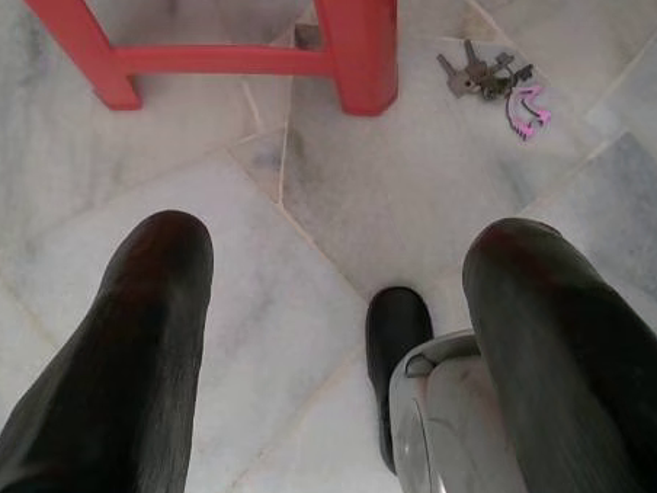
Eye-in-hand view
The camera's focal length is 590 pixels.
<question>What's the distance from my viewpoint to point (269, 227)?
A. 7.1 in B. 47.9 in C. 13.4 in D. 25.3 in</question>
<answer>D</answer>
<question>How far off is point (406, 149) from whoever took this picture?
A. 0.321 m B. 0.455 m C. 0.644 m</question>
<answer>C</answer>
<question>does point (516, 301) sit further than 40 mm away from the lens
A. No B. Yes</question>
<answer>B</answer>
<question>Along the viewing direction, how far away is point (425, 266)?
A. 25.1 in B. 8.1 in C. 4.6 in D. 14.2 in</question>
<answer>A</answer>
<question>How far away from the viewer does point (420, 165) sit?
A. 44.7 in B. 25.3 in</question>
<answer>B</answer>
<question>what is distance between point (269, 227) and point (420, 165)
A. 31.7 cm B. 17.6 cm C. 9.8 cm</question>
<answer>B</answer>
